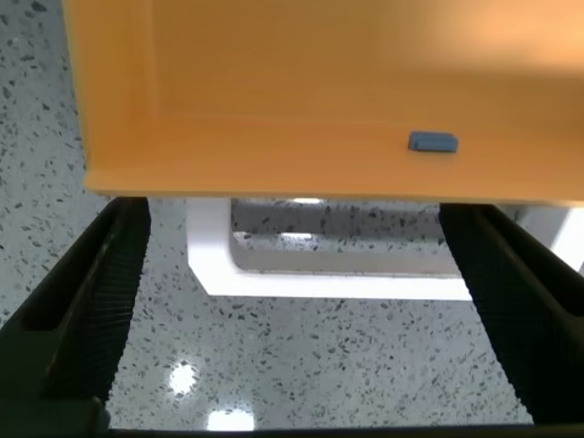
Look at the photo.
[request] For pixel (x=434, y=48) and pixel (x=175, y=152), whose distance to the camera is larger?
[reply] pixel (x=434, y=48)
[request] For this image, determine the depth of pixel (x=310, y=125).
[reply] 5.6 in
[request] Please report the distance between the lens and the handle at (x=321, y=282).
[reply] 5.8 in
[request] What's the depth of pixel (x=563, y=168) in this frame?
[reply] 4.8 in
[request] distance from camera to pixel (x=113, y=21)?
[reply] 4.0 in
